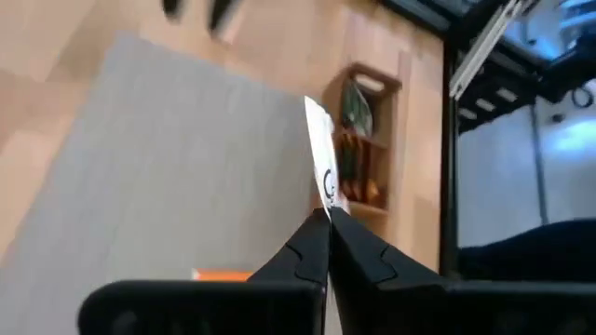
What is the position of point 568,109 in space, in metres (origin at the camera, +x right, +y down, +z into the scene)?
(1.897, -0.434, 2.111)

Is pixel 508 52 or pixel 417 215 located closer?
pixel 417 215

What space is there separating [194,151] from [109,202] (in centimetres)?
8.7

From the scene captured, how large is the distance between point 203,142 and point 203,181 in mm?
41

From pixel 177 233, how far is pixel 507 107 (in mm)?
669

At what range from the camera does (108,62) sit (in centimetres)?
29.3

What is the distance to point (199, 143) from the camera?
0.306 m

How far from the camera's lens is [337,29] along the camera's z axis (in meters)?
0.421

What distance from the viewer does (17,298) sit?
8.77 inches

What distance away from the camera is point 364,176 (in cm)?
31.5

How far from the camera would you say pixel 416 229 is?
383mm

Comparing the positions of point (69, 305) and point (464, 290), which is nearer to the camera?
point (464, 290)

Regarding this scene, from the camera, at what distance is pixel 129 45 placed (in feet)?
1.003

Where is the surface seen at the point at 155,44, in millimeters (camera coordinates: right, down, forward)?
(-153, -134, 317)

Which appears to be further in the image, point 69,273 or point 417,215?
point 417,215

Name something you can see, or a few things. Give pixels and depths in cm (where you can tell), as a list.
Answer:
- sachet (321, 167)
- tray (361, 140): 31.9 cm

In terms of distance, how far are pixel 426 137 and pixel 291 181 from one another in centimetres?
22.5

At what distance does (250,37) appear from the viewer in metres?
0.363
